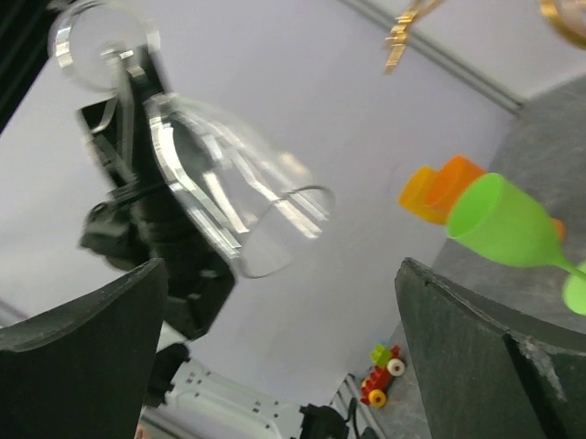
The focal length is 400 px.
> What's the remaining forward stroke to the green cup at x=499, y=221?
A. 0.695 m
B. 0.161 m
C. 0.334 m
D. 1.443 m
B.
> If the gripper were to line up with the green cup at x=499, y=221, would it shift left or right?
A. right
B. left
A.
